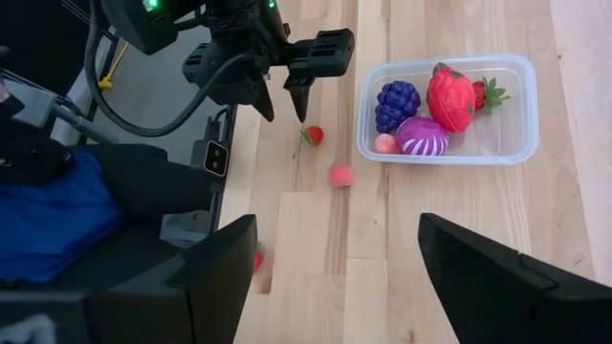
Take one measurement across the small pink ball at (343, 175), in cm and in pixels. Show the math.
Actual size ≈ 3.0 cm
Edges: (328, 175), (353, 175)
Apparent size = 353 − 328 = 25 px
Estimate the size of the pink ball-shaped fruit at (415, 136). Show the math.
Actual size ≈ 5.4 cm
Edges: (396, 136), (448, 136)
Apparent size = 448 − 396 = 52 px
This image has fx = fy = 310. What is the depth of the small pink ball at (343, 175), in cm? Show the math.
Depth = focal length × actual size ÷ apparent size = 310 × 3.0 ÷ 25 = 37.2 cm
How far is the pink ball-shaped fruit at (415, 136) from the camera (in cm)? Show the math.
Depth = focal length × actual size ÷ apparent size = 310 × 5.4 ÷ 52 = 32.2 cm
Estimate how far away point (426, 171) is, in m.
0.36
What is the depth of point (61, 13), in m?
1.89
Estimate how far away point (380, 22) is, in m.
0.44
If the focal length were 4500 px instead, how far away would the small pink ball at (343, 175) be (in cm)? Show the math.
Depth = focal length × actual size ÷ apparent size = 4500 × 3.0 ÷ 25 = 540.0 cm
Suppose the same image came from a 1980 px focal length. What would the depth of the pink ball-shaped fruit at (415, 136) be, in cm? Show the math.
Depth = focal length × actual size ÷ apparent size = 1980 × 5.4 ÷ 52 = 205.6 cm
